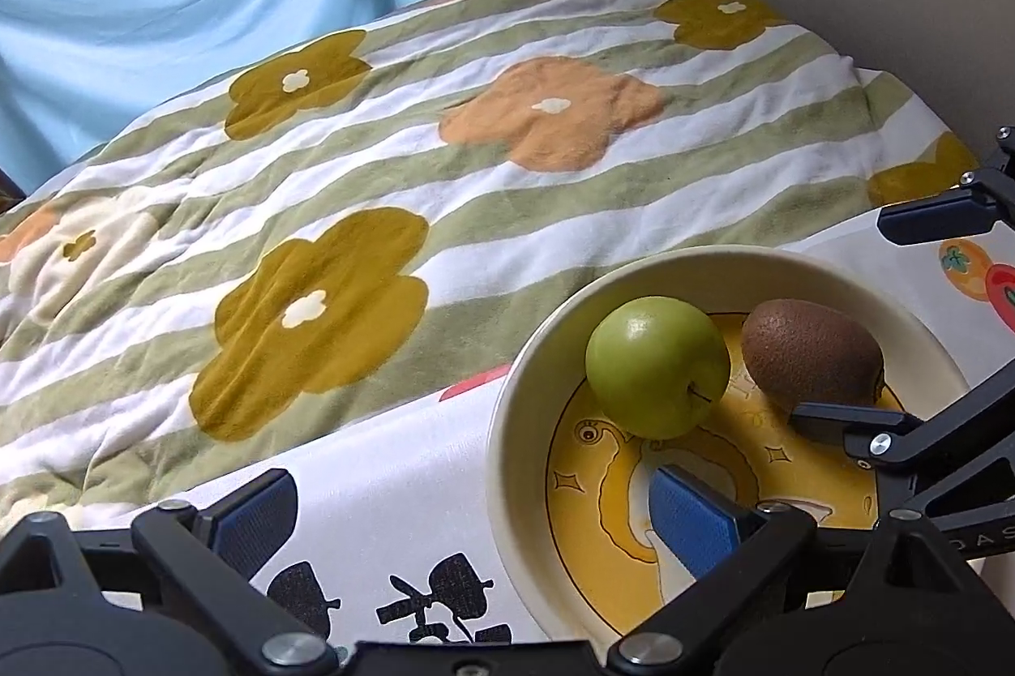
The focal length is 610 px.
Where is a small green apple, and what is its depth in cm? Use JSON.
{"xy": [655, 359], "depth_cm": 21.0}
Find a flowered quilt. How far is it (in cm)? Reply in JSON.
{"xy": [344, 228], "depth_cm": 66.1}
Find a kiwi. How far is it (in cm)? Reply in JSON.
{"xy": [804, 352], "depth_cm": 21.2}
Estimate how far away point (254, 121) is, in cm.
89.9
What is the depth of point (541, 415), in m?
0.243
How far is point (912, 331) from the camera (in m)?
0.212
